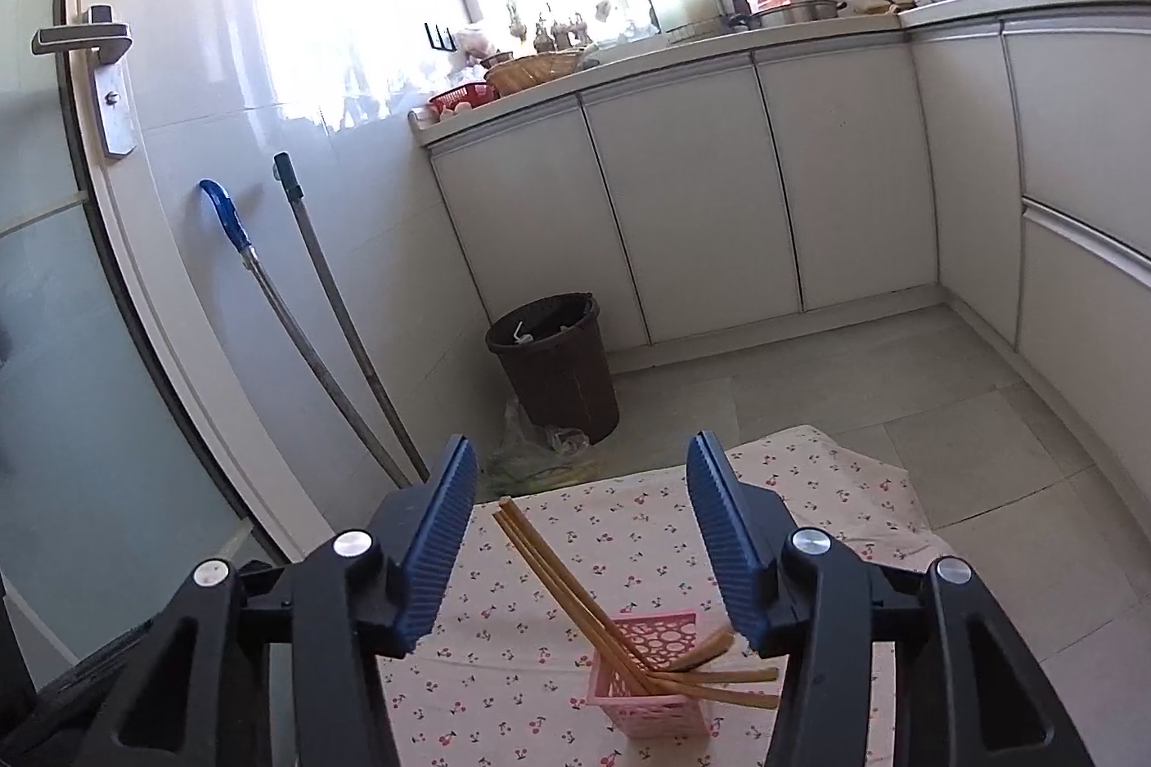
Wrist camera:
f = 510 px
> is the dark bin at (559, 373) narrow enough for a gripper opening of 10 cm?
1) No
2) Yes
1
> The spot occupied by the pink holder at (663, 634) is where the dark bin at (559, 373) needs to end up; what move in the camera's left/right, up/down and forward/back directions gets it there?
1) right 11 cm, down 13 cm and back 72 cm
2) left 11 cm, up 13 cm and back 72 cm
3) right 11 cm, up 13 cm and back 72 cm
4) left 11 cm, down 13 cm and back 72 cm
1
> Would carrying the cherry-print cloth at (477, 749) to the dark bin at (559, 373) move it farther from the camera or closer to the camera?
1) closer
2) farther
2
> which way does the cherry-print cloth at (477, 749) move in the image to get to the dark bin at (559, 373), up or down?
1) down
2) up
2
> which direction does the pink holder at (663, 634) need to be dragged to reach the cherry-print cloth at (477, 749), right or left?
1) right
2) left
2
